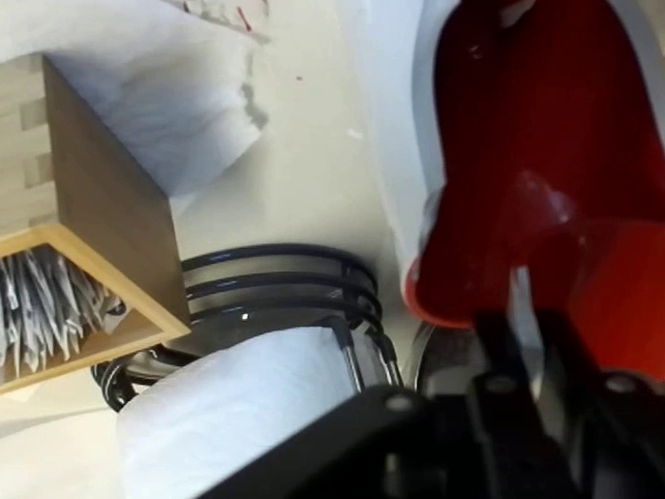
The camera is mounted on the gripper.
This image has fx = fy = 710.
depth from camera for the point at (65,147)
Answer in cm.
The camera is 21.4 centimeters from the point at (65,147).

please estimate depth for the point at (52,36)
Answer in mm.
218 millimeters or so.

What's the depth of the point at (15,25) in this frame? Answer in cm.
I'd say 21.2 centimeters.

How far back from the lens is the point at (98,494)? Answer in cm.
63.7 centimeters.

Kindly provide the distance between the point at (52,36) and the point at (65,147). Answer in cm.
Looks like 3.3 centimeters.

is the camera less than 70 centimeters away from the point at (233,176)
yes

